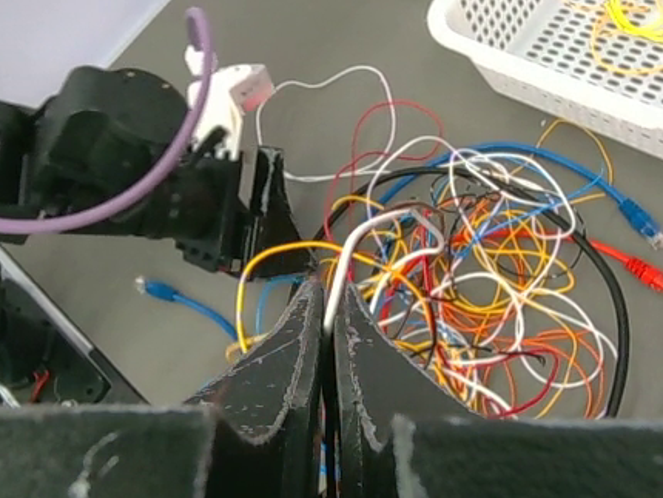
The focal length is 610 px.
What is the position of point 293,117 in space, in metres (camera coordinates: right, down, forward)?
(-0.039, -0.135, 0.619)

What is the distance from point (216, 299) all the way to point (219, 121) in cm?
19.2

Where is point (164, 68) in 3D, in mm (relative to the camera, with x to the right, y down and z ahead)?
(-201, -217, 719)

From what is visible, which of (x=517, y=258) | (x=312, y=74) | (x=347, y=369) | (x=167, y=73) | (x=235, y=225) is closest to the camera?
(x=347, y=369)

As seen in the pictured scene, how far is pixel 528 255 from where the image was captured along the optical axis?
0.476 metres

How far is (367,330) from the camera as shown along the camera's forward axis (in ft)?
0.356

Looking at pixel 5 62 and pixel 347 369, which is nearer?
pixel 347 369

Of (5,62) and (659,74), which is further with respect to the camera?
(5,62)

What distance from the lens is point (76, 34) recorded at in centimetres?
78.3

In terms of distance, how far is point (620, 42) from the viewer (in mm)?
522

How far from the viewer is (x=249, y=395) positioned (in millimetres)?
82

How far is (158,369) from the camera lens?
1.803 ft

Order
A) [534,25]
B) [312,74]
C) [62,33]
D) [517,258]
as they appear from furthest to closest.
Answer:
[62,33], [312,74], [534,25], [517,258]

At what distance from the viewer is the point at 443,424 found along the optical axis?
0.112ft

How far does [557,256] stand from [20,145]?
38.3 cm

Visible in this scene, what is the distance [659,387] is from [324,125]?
0.370m

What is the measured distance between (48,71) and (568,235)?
675mm

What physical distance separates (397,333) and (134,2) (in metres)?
0.611

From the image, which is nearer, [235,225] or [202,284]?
[235,225]

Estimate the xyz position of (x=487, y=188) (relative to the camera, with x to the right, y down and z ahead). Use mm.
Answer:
(134, -52, 512)

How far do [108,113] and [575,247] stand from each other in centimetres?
35.1

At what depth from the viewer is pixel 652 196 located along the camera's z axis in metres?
0.465

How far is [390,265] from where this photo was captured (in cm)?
50.5
